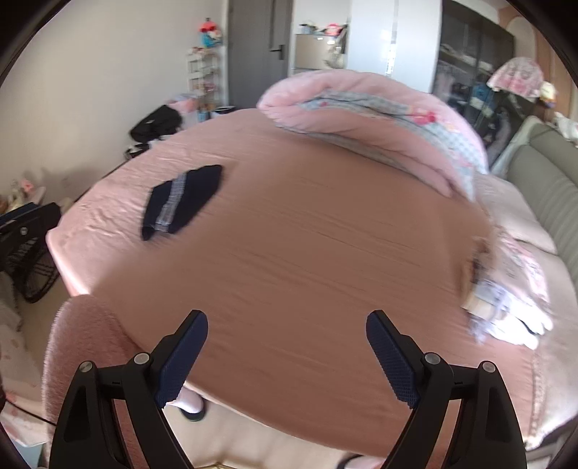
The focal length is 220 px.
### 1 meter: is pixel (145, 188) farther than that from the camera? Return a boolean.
false

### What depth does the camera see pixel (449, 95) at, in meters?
I'd estimate 1.161 meters.

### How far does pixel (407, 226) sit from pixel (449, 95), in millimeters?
It comes to 1752 millimeters.

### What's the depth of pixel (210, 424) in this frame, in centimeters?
I'd estimate 51.6 centimeters.

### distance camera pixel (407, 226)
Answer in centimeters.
Looks like 51.6 centimeters.

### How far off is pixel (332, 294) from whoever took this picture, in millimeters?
Approximately 370 millimeters.

